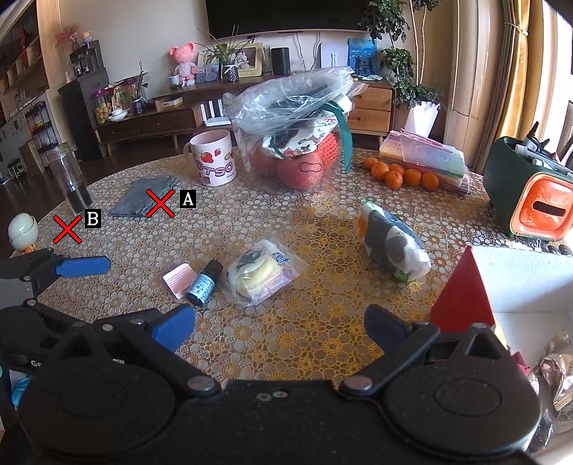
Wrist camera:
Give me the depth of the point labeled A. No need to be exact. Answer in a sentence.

It's 49 centimetres away.

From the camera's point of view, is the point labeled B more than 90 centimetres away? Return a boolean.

false

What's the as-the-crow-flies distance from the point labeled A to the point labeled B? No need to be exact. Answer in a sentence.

It comes to 26 centimetres.

